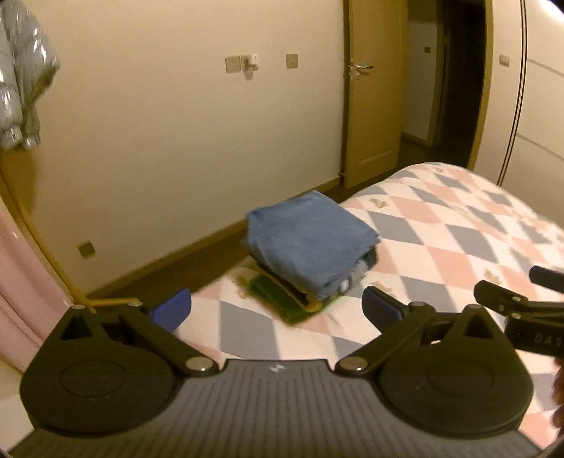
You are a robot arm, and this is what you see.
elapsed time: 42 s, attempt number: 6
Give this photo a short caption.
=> Gripper facing a folded pile in a room
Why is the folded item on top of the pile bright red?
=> It isn't red; the folded item on top is dark blue.
The surface at (215, 126) to the checked bed at pixel (458, 240), how far (inches)?
=> It's about 48.4 in.
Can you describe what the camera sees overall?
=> The view looks over a black gripper at a surface covered in a checked pattern of pink, grey and white, with a folded dark blue cloth item resting on other folded things. Behind it are a plain pale wall with switches or sockets and an open doorway with a brown door. Part of another black device shows at the right edge.
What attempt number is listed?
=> The attempt number listed is 6.
